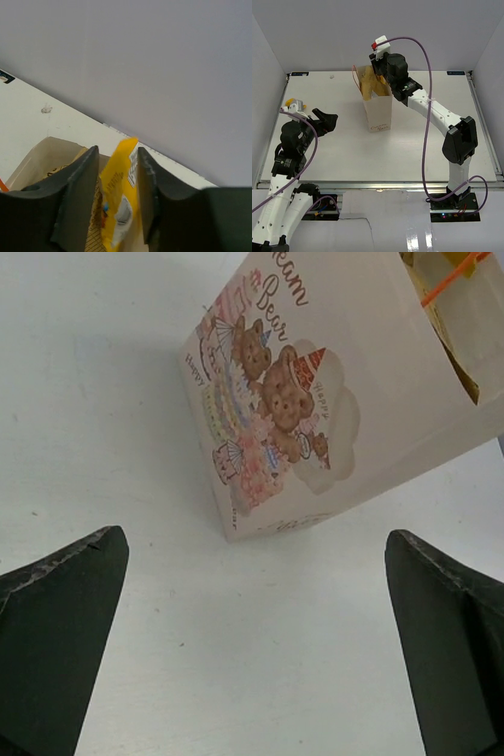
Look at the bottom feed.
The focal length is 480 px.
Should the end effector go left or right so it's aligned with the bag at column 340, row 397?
Right.
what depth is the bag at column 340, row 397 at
31.1 cm.
